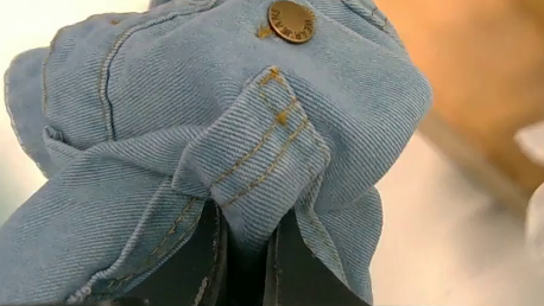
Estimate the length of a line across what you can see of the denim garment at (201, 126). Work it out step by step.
Real size ≈ 12.7 cm
Opposite edges: (13, 128), (416, 125)
Size in pixels = √((416 - 13)² + (128 - 125)²) = 403 px
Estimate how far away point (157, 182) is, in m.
0.125
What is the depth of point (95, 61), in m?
0.139
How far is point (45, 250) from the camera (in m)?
0.122
